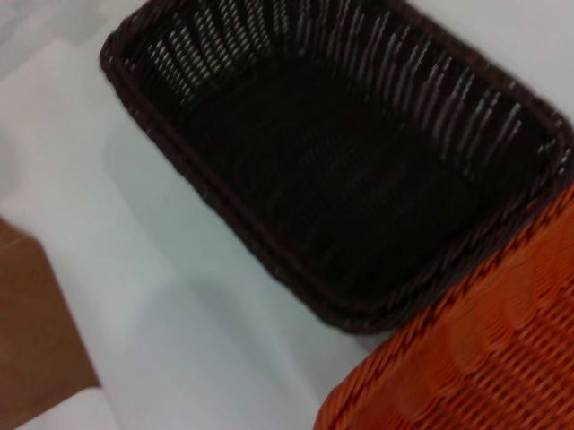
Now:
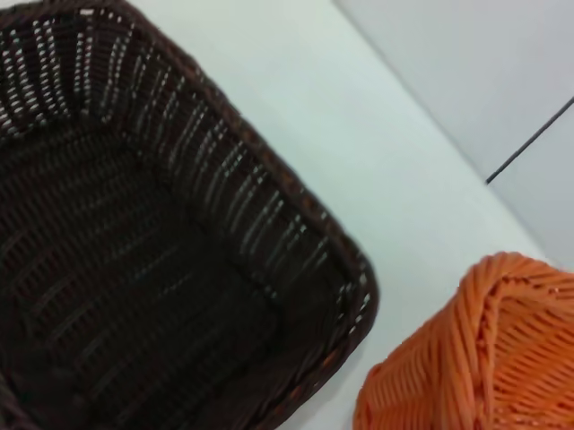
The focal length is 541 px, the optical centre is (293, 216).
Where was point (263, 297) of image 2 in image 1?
[461, 180]
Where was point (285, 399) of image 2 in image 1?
[494, 238]
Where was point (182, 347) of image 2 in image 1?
[392, 225]
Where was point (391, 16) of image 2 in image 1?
out of view
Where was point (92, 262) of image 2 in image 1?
[309, 165]
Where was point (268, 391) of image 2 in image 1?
[477, 234]
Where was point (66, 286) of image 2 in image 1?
[292, 184]
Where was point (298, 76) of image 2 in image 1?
out of view
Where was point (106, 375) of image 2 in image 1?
[333, 248]
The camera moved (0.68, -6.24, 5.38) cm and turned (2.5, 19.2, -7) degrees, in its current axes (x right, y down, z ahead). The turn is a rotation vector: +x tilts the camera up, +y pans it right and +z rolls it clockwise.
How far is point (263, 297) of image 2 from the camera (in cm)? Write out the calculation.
Match in image 1: (461, 180)
Lens distortion: small
With the camera's turn undone = (461, 180) rotated by (-2.5, -19.2, 7) degrees = (276, 214)
Disparity in y = 214 - 297 = -83 px
Pixels from centre = 214 - 216 = -2 px
Depth = (focal length * move down - pixels from centre * move ahead) / disparity = (541 * (-6.24) - (-2) * 5.38) / (-83) = (-3375.84 - (-10.76)) / (-83) = -3365.08 / (-83) = 40.5 cm
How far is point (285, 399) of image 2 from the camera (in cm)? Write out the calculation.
Match in image 1: (494, 238)
Lens distortion: small
With the camera's turn undone = (494, 238) rotated by (-2.5, -19.2, 7) degrees = (300, 272)
Disparity in y = 272 - 399 = -127 px
Pixels from centre = 272 - 216 = 56 px
Depth = (focal length * move down - pixels from centre * move ahead) / disparity = (541 * (-6.24) - 56 * 5.38) / (-127) = (-3375.84 - 301.28) / (-127) = -3677.12 / (-127) = 29.0 cm
